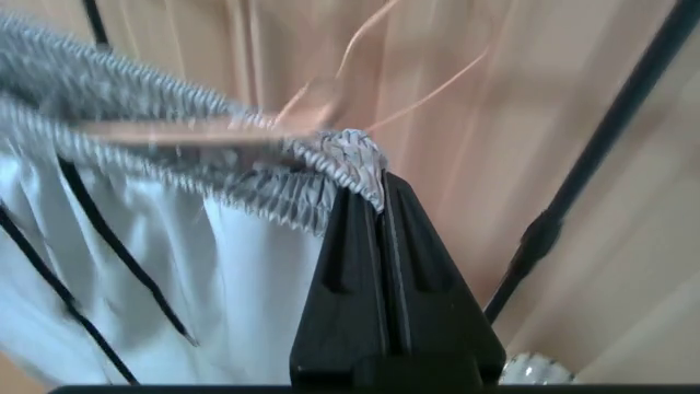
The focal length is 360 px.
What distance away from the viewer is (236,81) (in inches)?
32.08

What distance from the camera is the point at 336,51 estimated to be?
67.2 cm

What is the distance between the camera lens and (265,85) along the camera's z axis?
79.2 centimetres

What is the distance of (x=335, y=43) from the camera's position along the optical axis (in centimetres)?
65.9

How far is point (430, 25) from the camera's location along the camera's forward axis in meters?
0.578

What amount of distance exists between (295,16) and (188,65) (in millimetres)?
332

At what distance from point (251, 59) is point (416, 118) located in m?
0.369

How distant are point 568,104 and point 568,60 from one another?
7.7 cm

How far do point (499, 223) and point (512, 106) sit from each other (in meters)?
0.309

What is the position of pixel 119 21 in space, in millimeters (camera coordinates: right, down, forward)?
(-520, -403, 810)

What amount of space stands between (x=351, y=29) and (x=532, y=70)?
310mm

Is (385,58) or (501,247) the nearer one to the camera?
(385,58)

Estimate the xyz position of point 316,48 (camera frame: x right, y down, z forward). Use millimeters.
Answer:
(-58, -283, 680)

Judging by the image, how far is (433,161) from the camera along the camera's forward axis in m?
0.773

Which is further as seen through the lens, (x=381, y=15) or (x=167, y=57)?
(x=167, y=57)

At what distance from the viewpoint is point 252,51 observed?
74.1 centimetres

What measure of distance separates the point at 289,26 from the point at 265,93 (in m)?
0.181

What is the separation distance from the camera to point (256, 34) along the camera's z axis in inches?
27.84

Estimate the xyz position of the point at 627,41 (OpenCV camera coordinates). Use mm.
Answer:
(397, -222, 503)

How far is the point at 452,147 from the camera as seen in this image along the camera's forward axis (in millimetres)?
730

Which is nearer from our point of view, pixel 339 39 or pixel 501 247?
pixel 339 39
